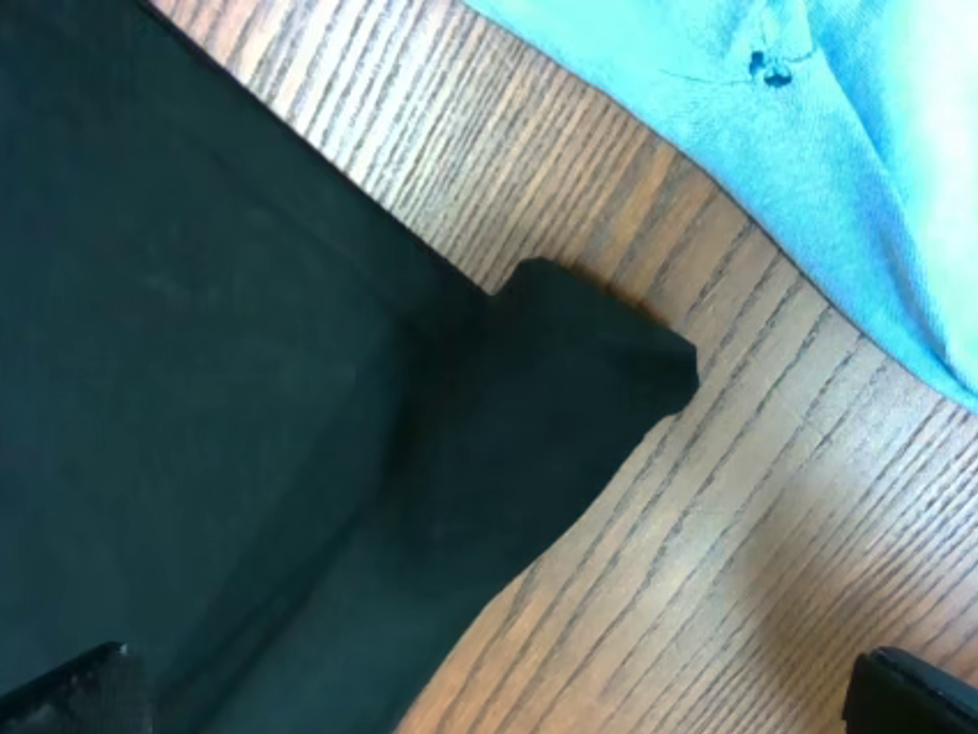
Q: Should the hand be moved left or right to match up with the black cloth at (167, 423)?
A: Left.
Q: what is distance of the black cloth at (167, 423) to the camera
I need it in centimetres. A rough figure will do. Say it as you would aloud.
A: Twenty-two centimetres.
